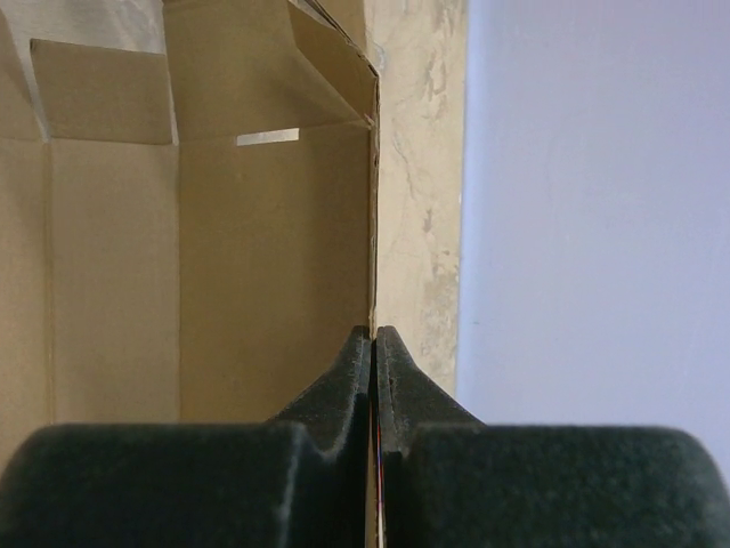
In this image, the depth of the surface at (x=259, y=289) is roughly 199mm.
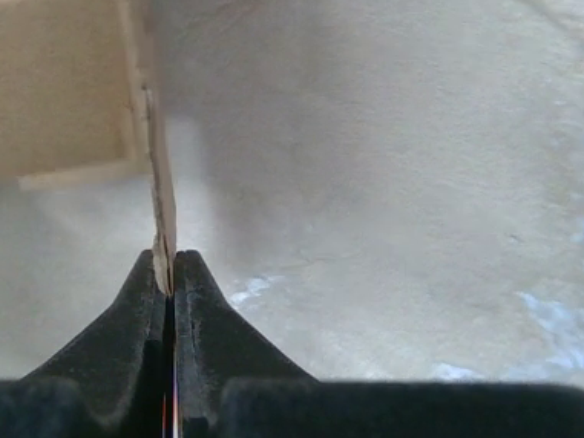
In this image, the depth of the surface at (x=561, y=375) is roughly 235mm.
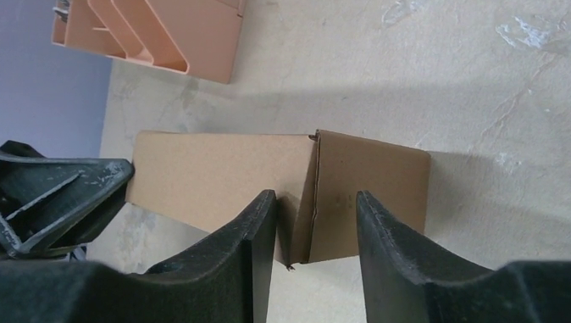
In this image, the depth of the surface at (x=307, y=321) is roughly 261mm.
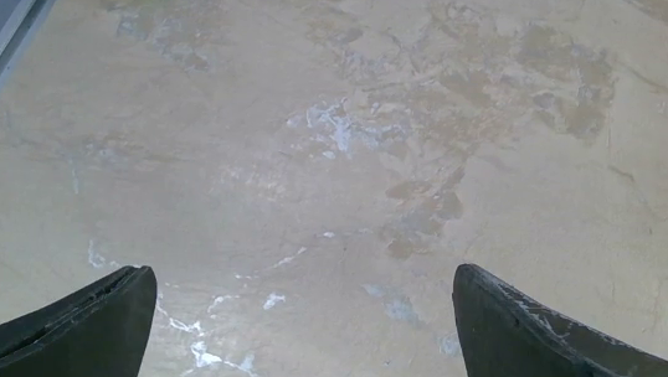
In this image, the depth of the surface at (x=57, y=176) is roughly 328mm.
